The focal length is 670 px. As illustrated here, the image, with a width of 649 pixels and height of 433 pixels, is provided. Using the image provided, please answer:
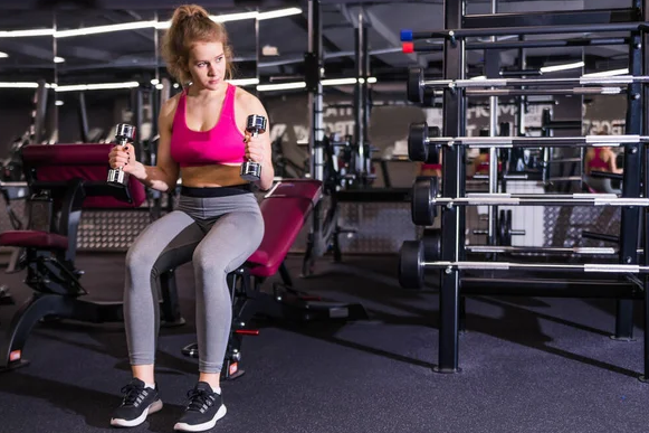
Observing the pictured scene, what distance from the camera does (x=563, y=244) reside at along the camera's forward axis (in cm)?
621

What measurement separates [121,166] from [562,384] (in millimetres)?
1732

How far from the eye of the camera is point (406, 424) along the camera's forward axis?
201 centimetres

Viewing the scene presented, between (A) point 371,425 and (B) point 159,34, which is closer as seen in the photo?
(A) point 371,425

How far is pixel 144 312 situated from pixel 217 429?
0.44 meters

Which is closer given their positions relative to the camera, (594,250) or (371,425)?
(371,425)

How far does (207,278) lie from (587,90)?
1837 mm

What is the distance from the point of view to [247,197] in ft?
7.73

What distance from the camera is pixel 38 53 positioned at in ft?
23.9

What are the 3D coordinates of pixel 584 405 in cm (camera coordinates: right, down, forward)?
(85, 62, 217)

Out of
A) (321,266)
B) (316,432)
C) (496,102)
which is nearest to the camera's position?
(316,432)

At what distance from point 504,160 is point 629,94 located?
2490 millimetres

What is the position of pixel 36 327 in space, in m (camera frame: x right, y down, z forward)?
(-1.50, 0.58, 3.49)

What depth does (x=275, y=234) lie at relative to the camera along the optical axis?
120 inches

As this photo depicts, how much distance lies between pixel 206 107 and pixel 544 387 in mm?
1562

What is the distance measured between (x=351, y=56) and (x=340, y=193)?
2380 mm

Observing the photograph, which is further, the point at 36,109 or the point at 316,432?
the point at 36,109

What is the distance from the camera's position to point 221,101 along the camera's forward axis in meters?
2.36

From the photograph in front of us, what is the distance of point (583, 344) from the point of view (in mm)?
3035

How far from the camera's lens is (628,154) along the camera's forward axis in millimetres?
2799

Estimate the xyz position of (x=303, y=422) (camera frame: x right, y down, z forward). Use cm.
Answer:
(-7, 63, 205)

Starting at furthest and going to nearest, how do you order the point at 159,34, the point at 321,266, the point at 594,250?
the point at 159,34 → the point at 321,266 → the point at 594,250

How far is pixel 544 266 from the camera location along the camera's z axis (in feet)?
8.27
